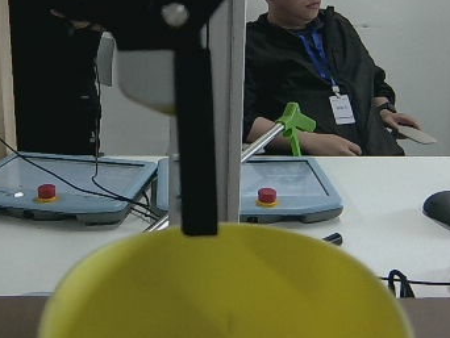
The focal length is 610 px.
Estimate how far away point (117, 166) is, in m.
1.139
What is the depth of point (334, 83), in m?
1.768
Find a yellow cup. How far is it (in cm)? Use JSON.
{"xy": [259, 309], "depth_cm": 21.9}
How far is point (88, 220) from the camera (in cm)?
96.6
